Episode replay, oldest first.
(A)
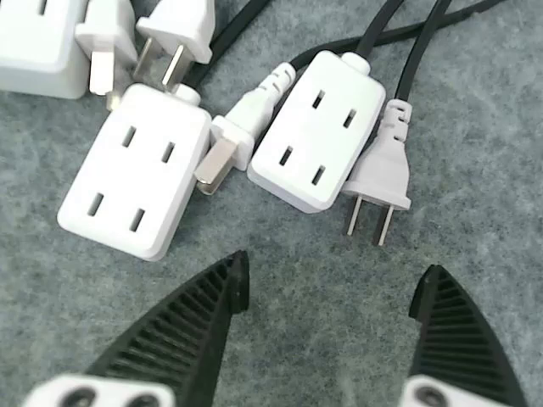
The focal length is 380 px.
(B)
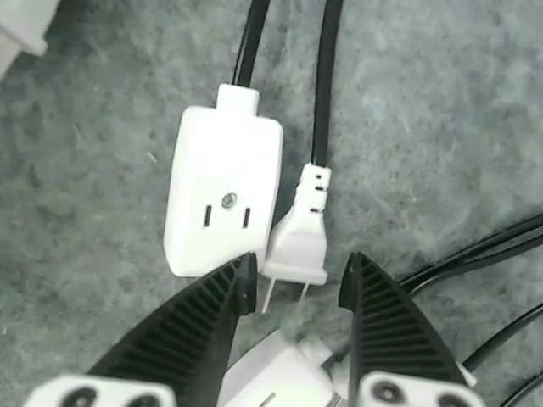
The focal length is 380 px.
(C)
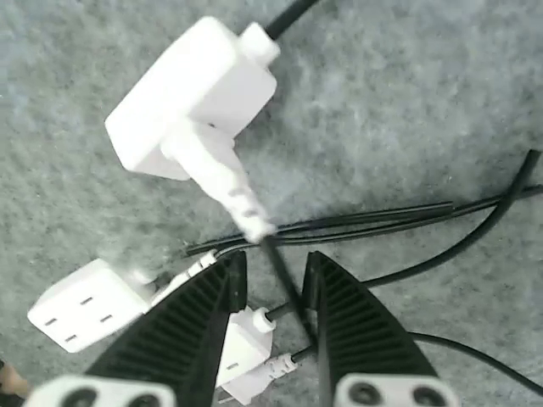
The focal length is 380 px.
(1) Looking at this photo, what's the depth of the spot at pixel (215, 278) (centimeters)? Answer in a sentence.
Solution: The spot at pixel (215, 278) is at a depth of 11.3 cm.
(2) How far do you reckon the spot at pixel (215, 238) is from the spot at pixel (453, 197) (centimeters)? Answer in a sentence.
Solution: A string stretched from the spot at pixel (215, 238) to the spot at pixel (453, 197) would measure 9.8 cm.
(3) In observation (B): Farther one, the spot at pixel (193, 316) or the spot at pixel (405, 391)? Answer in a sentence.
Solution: Between the spot at pixel (193, 316) and the spot at pixel (405, 391), the one lying at greater depth is the spot at pixel (193, 316).
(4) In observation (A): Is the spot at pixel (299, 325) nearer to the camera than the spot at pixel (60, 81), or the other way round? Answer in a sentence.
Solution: Out of the spot at pixel (60, 81) and the spot at pixel (299, 325), closest to the camera is the spot at pixel (60, 81).
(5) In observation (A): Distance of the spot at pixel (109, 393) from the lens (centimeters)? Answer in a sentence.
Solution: Seen from the camera, the spot at pixel (109, 393) lies at a depth of 6.9 cm.
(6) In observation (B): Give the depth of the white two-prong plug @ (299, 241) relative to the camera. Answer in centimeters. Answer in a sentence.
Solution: Measured from the camera, the white two-prong plug @ (299, 241) is 11.9 cm away.
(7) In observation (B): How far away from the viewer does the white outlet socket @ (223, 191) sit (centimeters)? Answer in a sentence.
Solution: Relative to the camera, the white outlet socket @ (223, 191) sits at a depth of 11.0 cm.
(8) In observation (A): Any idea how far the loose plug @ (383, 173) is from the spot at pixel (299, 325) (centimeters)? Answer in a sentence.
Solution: The distance of the loose plug @ (383, 173) from the spot at pixel (299, 325) is about 5.9 cm.
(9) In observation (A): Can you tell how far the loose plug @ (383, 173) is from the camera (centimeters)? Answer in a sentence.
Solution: The loose plug @ (383, 173) has a depth from the camera of 12.7 cm.
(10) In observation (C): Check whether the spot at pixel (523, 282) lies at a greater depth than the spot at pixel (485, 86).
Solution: Yes
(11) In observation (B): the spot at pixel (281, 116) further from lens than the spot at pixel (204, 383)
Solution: Yes
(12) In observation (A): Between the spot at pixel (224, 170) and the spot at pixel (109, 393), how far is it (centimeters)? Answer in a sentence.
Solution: The distance of the spot at pixel (109, 393) from the spot at pixel (224, 170) is about 6.6 cm.
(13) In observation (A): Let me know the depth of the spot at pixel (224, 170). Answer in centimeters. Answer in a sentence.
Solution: The camera sees the spot at pixel (224, 170) at a depth of 11.6 cm.
